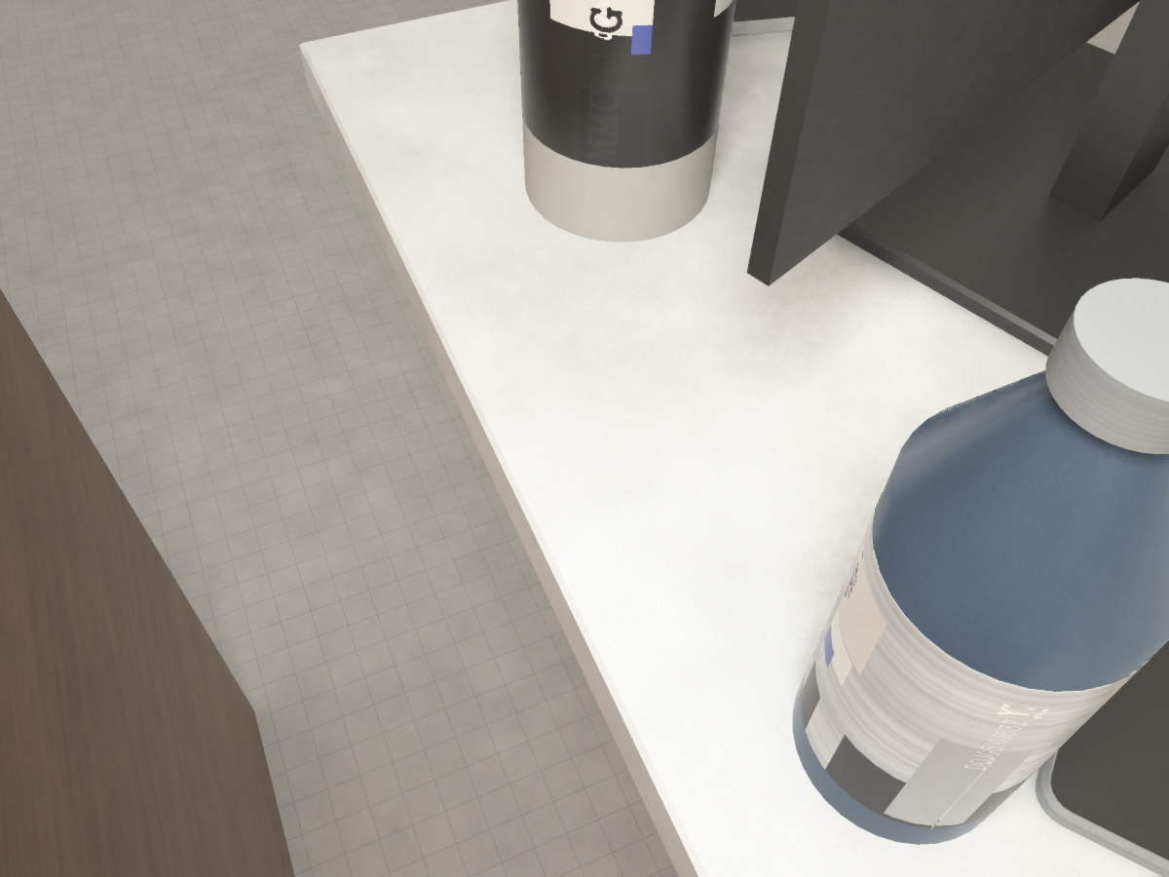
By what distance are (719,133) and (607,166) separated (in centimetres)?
11.0

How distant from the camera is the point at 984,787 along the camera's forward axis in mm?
250

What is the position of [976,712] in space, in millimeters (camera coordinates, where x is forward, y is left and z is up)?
(219, -86, -60)

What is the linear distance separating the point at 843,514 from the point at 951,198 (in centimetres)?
18.3

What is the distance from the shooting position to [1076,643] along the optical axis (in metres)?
0.191

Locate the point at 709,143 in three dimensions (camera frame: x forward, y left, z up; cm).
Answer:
(43.3, -5.4, 12.8)

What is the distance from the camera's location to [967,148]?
0.478 m

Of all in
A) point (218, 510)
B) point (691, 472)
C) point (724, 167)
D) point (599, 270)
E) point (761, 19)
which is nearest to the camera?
point (691, 472)

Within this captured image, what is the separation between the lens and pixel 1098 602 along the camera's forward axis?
0.188m

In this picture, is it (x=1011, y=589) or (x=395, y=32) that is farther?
(x=395, y=32)

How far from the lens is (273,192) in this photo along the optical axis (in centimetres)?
162.4

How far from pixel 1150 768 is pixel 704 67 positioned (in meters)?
0.289

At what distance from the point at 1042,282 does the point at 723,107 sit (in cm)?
18.6

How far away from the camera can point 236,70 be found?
1843 mm

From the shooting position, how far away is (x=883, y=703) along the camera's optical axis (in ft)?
0.787

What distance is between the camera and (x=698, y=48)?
384 millimetres

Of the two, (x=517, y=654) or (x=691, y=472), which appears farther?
(x=517, y=654)

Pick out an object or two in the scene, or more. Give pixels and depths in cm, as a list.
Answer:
- bottle (1000, 583): 19.2 cm
